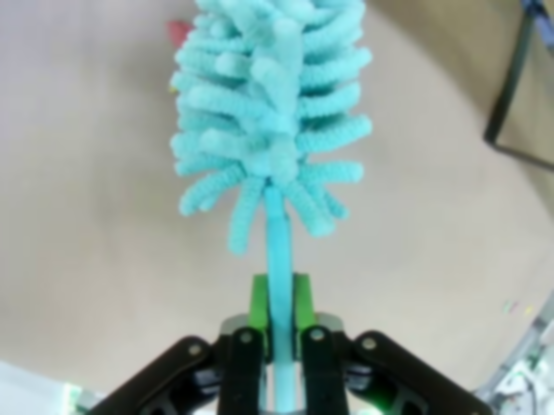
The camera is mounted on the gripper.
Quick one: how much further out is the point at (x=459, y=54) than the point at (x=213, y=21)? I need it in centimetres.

approximately 13cm

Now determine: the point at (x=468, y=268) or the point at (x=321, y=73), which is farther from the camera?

the point at (x=468, y=268)

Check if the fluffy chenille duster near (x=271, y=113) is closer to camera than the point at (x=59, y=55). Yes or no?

yes

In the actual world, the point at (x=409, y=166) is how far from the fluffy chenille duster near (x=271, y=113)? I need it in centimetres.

approximately 20cm

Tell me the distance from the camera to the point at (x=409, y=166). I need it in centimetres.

approximately 26cm

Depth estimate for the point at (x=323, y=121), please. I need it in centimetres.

approximately 12cm

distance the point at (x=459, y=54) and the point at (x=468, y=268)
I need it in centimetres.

approximately 26cm

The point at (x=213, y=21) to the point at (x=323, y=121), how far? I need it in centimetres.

approximately 6cm

